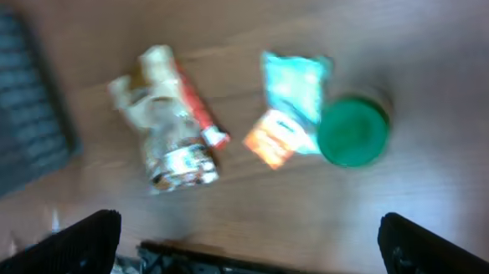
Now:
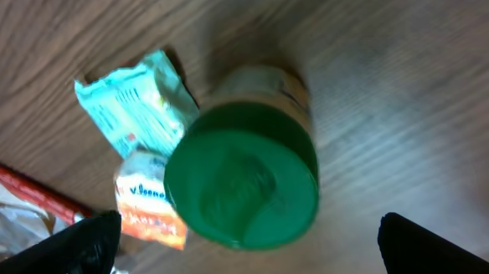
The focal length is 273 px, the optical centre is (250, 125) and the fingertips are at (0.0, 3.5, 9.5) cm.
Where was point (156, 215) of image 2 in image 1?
[277, 139]
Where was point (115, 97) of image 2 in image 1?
[291, 70]
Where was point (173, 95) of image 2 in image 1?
[325, 83]
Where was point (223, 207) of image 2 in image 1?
[337, 137]
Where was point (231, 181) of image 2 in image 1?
[350, 128]
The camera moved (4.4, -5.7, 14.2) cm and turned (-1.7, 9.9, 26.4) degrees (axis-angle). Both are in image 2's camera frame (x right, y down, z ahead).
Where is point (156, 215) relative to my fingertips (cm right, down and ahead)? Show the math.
Same point in image 1: (277, 139)
Lens distortion: small
Without the rotation = (277, 139) rotated by (1.7, -9.9, -26.4) degrees = (233, 128)
Parallax in y = 128 - 215 = -87 px
Pixels from centre = 128 - 125 = 3 px
Depth = (focal length * move down - pixels from centre * move ahead) / parallax = (273 * (-5.7) - 3 * 14.2) / (-87) = (-1556.1 - 42.6) / (-87) = -1598.7 / (-87) = 18.4 cm
Right of the camera = (x - centre x) * depth / focal length = (156 - 250) * 18.4 / 273 = -6.3 cm
Down from the camera = (y - centre y) * depth / focal length = (215 - 125) * 18.4 / 273 = 6.1 cm
From the fingertips = (right, down, depth) - fingertips = (-6.3, 6.1, 18.4) - (0.0, 3.5, 9.5) = (-6.3, 2.6, 8.9) cm
Would the fingertips close on that exact spot? no
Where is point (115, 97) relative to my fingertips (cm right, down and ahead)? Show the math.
Same point in image 1: (291, 70)
Lens distortion: small
Without the rotation = (291, 70) rotated by (1.7, -9.9, -26.4) degrees = (215, 60)
Parallax in x = 215 - 115 = 100 px
Pixels from centre = 215 - 250 = -35 px
Depth = (focal length * move right - pixels from centre * move ahead) / parallax = (273 * 4.4 - (-35) * 14.2) / 100 = (1201.2 - (-497)) / 100 = 1698.2 / 100 = 17.0 cm
Right of the camera = (x - centre x) * depth / focal length = (115 - 250) * 17.0 / 273 = -8.4 cm
Down from the camera = (y - centre y) * depth / focal length = (97 - 125) * 17.0 / 273 = -1.7 cm
From the fingertips = (right, down, depth) - fingertips = (-8.4, -1.7, 17.0) - (0.0, 3.5, 9.5) = (-8.4, -5.2, 7.5) cm
Would the fingertips close on that exact spot? no
